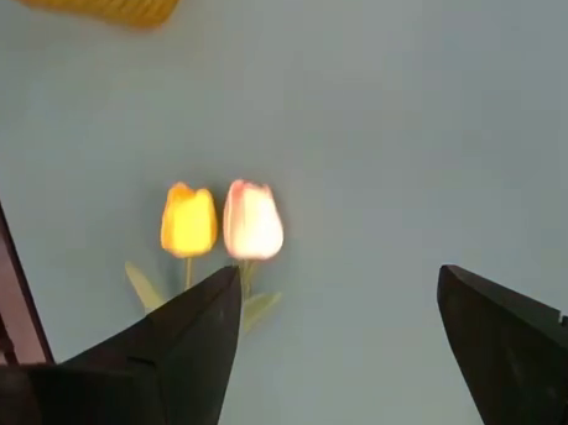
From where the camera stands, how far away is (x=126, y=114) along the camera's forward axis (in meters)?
0.29

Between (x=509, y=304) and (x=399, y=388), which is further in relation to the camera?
(x=399, y=388)

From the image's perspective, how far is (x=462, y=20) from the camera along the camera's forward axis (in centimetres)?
20.4

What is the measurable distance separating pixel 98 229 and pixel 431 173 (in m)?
0.25

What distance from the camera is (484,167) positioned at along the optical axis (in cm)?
21.4

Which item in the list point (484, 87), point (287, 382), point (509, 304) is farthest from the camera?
point (287, 382)

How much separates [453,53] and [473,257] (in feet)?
0.38

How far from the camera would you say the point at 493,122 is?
20.8 centimetres

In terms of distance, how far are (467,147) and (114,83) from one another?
0.785 feet

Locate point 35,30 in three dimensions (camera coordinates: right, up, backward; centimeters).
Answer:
(-18.3, 13.5, -30.6)

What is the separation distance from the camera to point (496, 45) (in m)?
0.20

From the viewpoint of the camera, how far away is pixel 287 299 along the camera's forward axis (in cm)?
27.4

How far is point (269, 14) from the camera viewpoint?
0.790 ft

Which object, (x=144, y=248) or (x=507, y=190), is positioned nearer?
(x=507, y=190)

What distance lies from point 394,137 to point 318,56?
2.58 inches

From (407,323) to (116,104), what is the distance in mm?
249

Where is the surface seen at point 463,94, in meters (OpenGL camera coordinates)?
(0.097, 0.064, -0.210)

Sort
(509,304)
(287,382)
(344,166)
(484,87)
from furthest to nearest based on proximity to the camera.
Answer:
(287,382) → (344,166) → (484,87) → (509,304)

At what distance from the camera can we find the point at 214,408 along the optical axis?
8.5cm

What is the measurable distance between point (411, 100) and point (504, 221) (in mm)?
85

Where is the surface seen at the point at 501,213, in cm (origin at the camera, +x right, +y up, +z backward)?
(12.2, 0.0, -21.5)

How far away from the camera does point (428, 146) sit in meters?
0.22
